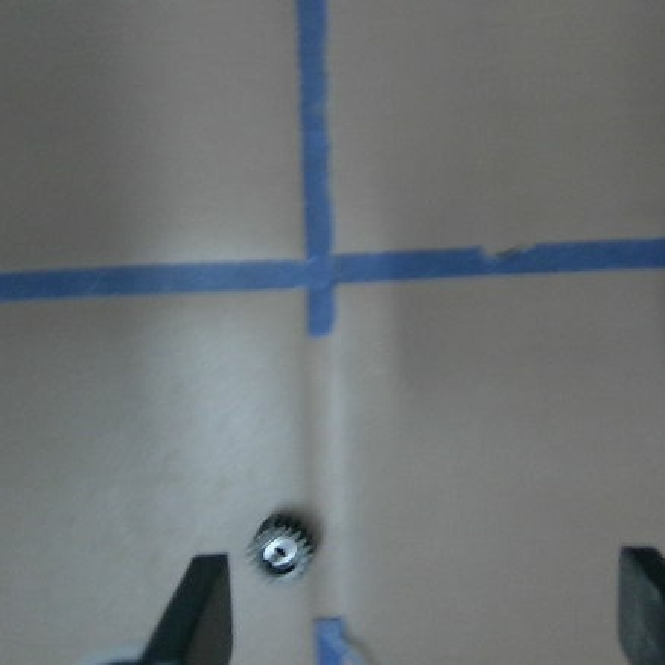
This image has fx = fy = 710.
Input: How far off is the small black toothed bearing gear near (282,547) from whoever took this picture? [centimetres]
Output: 25.2 centimetres.
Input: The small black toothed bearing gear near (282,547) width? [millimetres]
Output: 23 millimetres.
